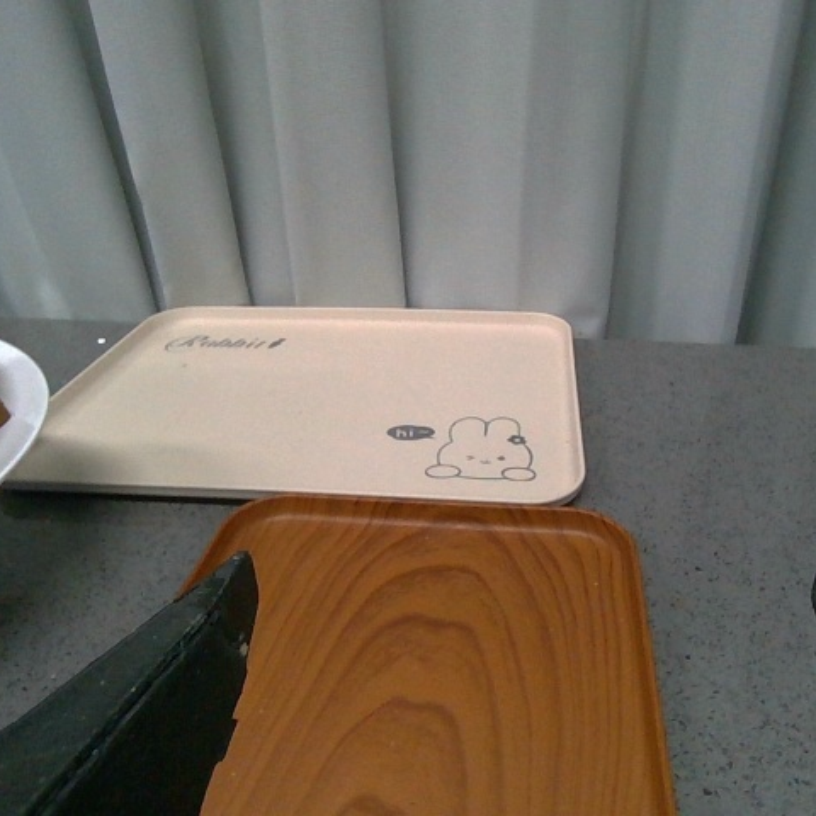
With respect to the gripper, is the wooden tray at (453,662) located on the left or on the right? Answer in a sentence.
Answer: Relative to the gripper, the wooden tray at (453,662) is on the left.
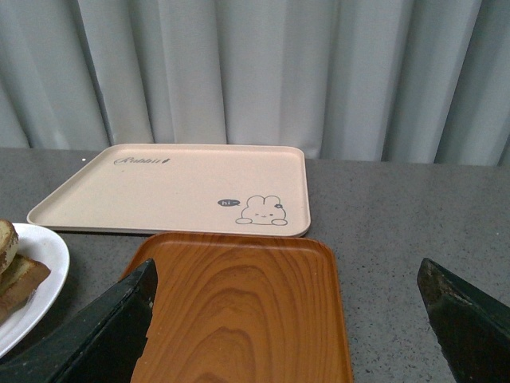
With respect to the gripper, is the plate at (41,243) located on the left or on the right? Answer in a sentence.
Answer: Relative to the gripper, the plate at (41,243) is on the left.
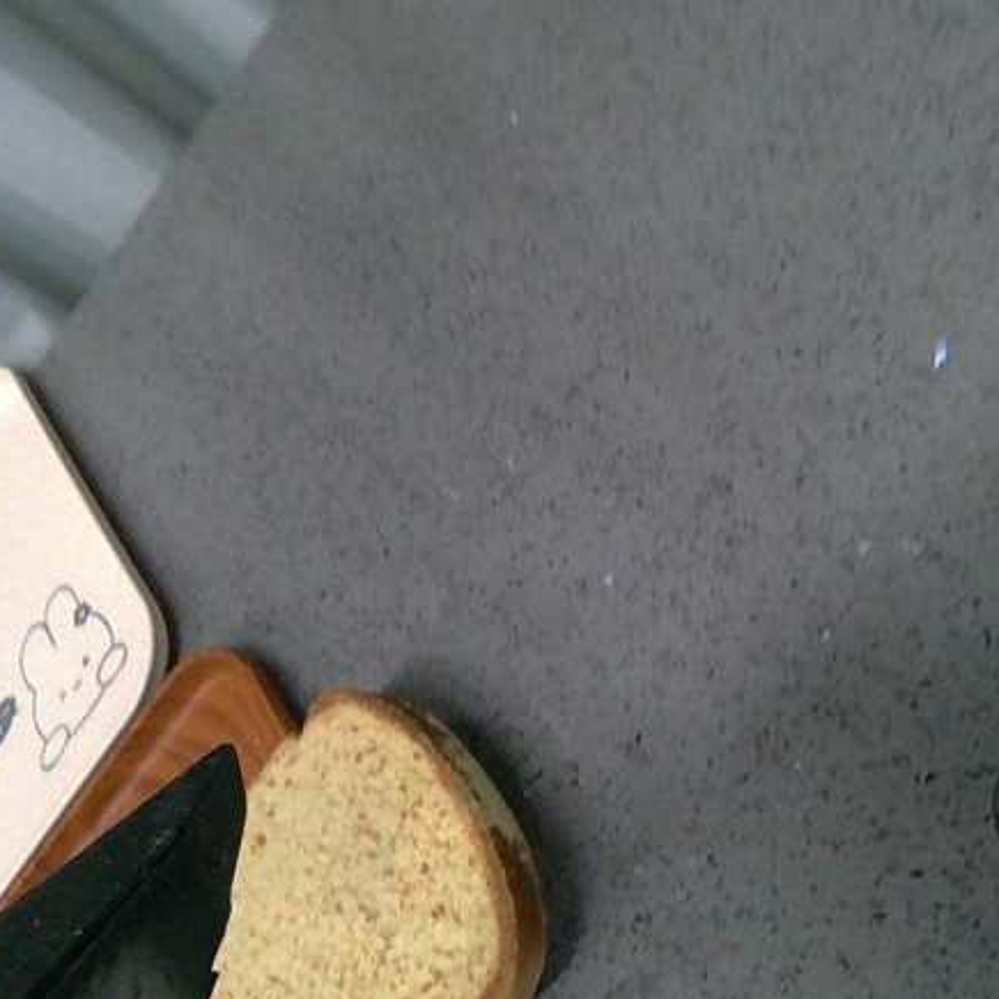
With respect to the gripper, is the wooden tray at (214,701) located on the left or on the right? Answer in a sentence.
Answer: Relative to the gripper, the wooden tray is on the left.
